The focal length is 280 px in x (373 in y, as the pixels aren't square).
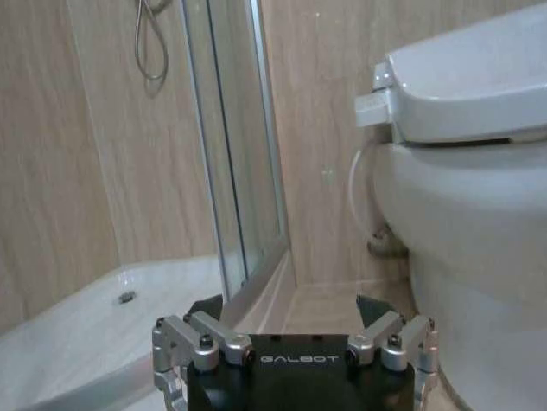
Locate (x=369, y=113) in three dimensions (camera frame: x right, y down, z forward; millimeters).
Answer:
(200, -143, 582)

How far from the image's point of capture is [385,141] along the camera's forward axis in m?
0.772

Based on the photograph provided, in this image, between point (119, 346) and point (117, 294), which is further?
point (117, 294)

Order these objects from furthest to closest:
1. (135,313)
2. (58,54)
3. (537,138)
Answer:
(58,54) > (135,313) > (537,138)

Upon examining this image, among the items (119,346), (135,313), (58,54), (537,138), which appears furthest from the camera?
(58,54)

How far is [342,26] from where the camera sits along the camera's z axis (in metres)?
1.024

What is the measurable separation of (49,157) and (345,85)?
1203 mm

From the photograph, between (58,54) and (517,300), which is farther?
(58,54)

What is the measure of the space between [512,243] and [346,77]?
75.8cm

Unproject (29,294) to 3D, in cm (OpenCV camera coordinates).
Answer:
(-89.9, 24.7, 103.5)

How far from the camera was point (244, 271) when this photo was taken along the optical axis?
2.720ft

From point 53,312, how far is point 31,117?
22.68 inches

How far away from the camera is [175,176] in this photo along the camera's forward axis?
1.276m

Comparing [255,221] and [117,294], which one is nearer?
[255,221]

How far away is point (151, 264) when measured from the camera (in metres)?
1.378

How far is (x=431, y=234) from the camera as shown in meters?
0.524

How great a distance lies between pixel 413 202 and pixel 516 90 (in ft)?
0.738

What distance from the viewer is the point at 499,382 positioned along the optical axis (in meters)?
0.496

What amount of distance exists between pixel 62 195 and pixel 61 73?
1.342 ft

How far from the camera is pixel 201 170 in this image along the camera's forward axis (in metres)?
1.222

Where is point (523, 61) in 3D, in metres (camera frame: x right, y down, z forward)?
(0.378, -0.163, 0.421)

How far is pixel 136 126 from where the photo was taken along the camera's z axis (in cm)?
129.6

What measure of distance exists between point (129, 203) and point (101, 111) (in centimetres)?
34.7
